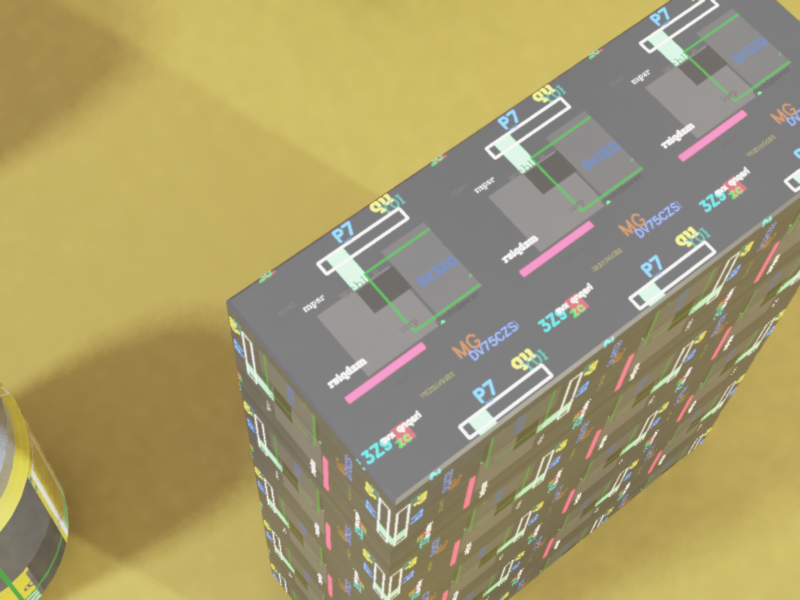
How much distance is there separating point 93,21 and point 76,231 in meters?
0.107

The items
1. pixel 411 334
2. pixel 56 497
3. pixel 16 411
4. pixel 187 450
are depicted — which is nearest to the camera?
pixel 411 334

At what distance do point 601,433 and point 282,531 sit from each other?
0.367ft

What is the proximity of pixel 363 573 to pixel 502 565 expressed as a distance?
0.298ft

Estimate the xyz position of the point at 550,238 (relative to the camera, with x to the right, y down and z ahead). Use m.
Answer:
(0.035, -0.014, 0.338)

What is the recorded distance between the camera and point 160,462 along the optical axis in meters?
0.551

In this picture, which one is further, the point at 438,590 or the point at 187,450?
the point at 187,450

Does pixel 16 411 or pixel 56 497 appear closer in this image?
pixel 16 411

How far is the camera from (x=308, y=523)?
16.07 inches

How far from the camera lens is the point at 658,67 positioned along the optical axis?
1.182 ft

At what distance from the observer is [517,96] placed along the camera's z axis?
0.631m

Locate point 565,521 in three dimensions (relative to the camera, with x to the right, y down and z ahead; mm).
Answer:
(55, 74, 481)

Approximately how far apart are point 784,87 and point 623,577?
0.237m

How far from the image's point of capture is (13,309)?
22.72 inches

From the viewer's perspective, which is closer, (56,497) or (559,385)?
(559,385)

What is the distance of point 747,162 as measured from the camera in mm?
349

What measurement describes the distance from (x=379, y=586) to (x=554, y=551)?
15.4 cm

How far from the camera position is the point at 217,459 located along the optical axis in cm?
55.2

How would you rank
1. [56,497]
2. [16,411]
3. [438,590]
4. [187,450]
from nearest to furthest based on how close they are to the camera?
[438,590] < [16,411] < [56,497] < [187,450]

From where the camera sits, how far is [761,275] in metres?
0.387

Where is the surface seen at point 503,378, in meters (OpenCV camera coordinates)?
(0.023, 0.018, 0.322)

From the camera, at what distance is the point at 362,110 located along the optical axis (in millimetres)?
625

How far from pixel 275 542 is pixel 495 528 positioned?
0.336 ft
